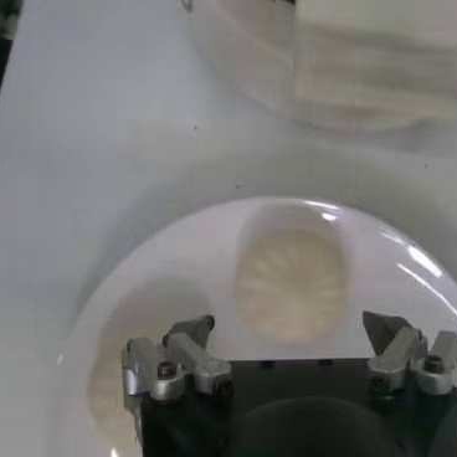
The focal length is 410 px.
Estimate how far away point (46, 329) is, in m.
0.300
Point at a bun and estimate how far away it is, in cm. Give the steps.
Position in the image: (291, 285)
Edges: (291, 232), (291, 342)
Size in the image = 342 - 232 = 110 px
Real size ≈ 8.1 cm
Depth = focal length · real size / size in the image = 410 · 8.1 / 110 = 30.2 cm
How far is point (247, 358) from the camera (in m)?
0.304
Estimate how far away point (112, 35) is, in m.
0.337
